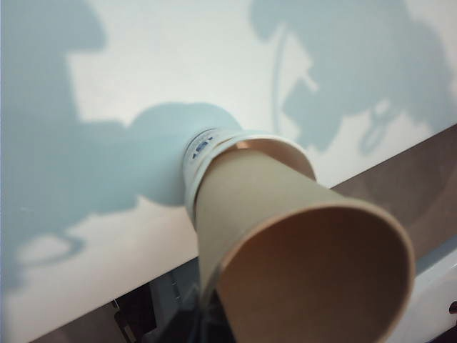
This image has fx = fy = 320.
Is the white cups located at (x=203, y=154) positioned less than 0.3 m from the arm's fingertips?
yes
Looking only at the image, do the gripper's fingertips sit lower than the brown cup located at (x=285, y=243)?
yes
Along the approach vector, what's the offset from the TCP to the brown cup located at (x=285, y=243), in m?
0.061
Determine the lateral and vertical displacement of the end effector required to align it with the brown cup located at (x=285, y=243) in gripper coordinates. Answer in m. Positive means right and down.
(0.034, 0.031)
